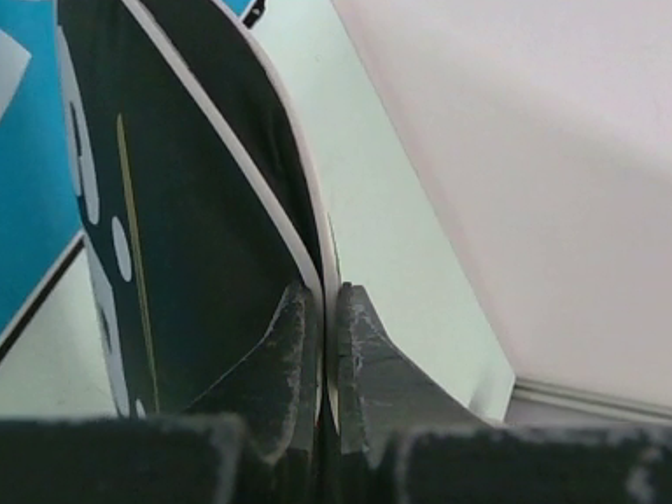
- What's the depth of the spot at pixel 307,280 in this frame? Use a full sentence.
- The depth of the spot at pixel 307,280 is 146 mm.
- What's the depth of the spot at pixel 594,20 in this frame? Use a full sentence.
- The depth of the spot at pixel 594,20 is 539 mm.
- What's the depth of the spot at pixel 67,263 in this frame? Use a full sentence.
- The depth of the spot at pixel 67,263 is 387 mm.
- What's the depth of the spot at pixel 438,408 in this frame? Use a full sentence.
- The depth of the spot at pixel 438,408 is 82 mm.
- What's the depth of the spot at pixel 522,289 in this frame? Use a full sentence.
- The depth of the spot at pixel 522,289 is 907 mm.
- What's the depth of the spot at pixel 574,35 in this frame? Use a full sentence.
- The depth of the spot at pixel 574,35 is 556 mm.
